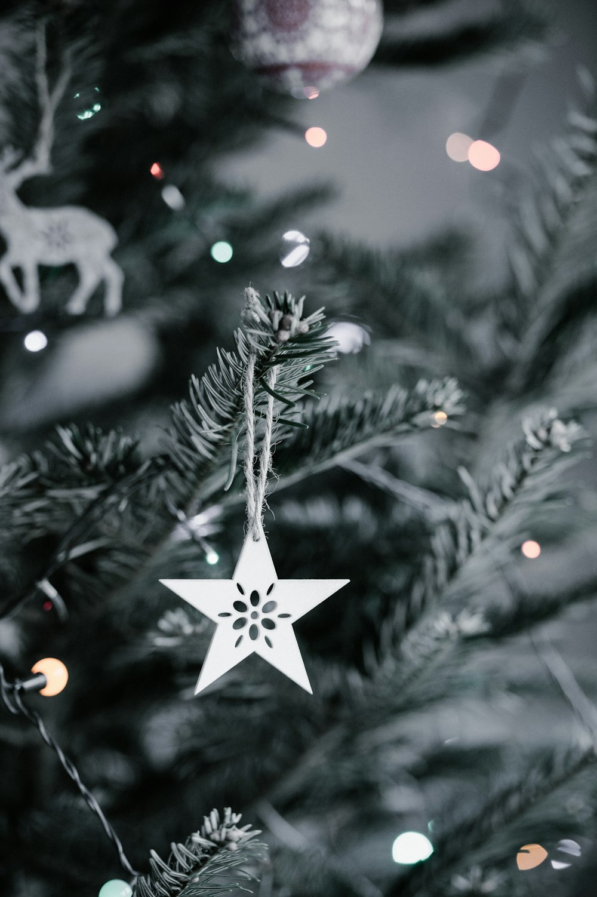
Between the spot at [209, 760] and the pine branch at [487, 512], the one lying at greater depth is the spot at [209, 760].
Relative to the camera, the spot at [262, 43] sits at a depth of 38.2 cm.
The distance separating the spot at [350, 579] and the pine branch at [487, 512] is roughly 12.4 cm.
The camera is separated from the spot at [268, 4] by 37.5 cm.
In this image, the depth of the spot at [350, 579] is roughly 44.8 cm.
